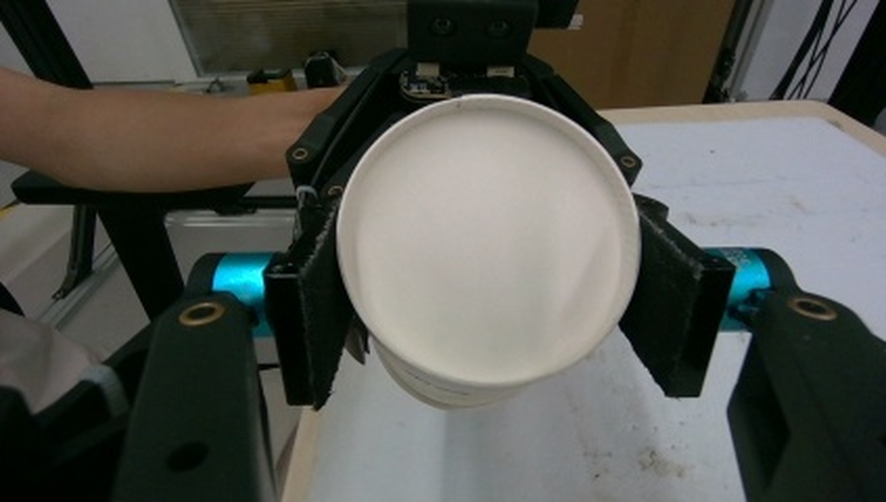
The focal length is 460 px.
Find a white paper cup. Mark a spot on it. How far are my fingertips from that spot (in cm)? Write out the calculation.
Where the fingertips would meet: pixel (478, 277), depth ~ 11.2 cm
White paper cup: pixel (490, 229), depth ~ 9.3 cm
Ahead = object depth - fingertip depth = 9.3 - 11.2 = -1.9 cm
Right of the fingertips ~ 0.1 cm
Down from the fingertips ~ -1.1 cm
Total distance = sqrt(ahead**2 + right**2 + down**2) = sqrt((-1.9)**2 + 0.1**2 + (-1.1)**2) = 2.2 cm
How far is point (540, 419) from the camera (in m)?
0.247
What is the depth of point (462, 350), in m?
0.086
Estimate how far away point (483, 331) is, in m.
0.088
